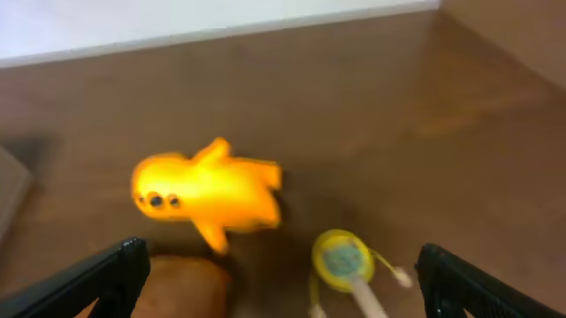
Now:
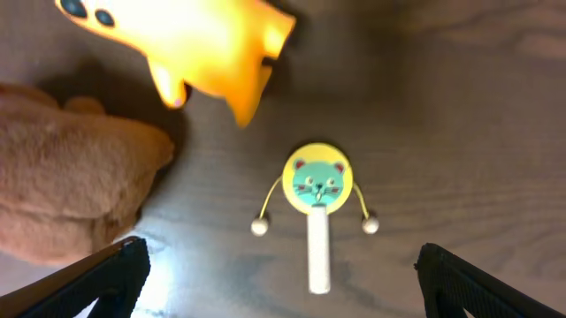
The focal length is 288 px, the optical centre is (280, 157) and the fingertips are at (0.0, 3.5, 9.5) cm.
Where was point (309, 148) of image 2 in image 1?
[327, 239]
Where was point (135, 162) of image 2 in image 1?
[207, 285]
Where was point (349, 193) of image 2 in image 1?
[372, 260]
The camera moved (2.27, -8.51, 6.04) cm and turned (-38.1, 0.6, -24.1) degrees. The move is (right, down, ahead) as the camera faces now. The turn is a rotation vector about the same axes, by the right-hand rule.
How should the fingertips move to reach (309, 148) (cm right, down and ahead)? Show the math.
Same point in image 1: (327, 239)
Lens distortion: small
With the camera's turn undone = (327, 239) rotated by (38.1, -0.6, 24.1) degrees = (328, 58)
Parallax in y = 58 - 148 = -90 px
Pixels from centre = 58 - 157 = -99 px
Depth = (focal length * move down - pixels from centre * move ahead) / parallax = (288 * (-8.51) - (-99) * 6.04) / (-90) = (-2450.88 - (-597.96)) / (-90) = -1852.92 / (-90) = 20.6 cm
Right of the camera = (x - centre x) * depth / focal length = (309 - 280) * 20.6 / 288 = 2.1 cm
Down from the camera = (y - centre y) * depth / focal length = (148 - 157) * 20.6 / 288 = -0.6 cm
From the fingertips = (right, down, depth) - fingertips = (2.1, -0.6, 20.6) - (0.0, 3.5, 9.5) = (2.1, -4.1, 11.1) cm
Would the fingertips close on that exact spot? no
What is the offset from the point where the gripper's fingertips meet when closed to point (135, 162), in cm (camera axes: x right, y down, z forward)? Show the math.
Same point in image 1: (207, 285)
Lens distortion: small
With the camera's turn undone = (207, 285) rotated by (38.1, -0.6, 24.1) degrees = (201, 49)
Parallax in y = 49 - 162 = -113 px
Pixels from centre = 49 - 157 = -108 px
Depth = (focal length * move down - pixels from centre * move ahead) / parallax = (288 * (-8.51) - (-108) * 6.04) / (-113) = (-2450.88 - (-652.32)) / (-113) = -1798.56 / (-113) = 15.9 cm
Right of the camera = (x - centre x) * depth / focal length = (135 - 280) * 15.9 / 288 = -8.0 cm
Down from the camera = (y - centre y) * depth / focal length = (162 - 157) * 15.9 / 288 = 0.3 cm
From the fingertips = (right, down, depth) - fingertips = (-8.0, 0.3, 15.9) - (0.0, 3.5, 9.5) = (-8.0, -3.2, 6.4) cm
Would the fingertips close on that exact spot? no
